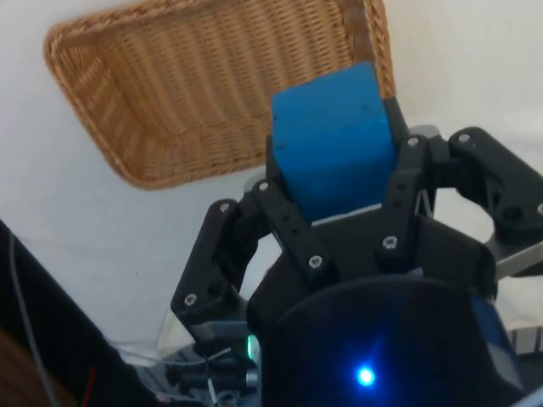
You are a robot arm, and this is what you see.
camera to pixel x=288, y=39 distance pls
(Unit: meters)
0.502 meters.

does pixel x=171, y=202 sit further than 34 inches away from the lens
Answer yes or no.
No.

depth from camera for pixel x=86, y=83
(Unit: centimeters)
49.9 centimeters.

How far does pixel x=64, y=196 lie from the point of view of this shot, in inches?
26.0 inches.

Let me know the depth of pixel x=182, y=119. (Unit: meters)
0.563 meters.

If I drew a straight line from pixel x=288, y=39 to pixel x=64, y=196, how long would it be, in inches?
13.9 inches.

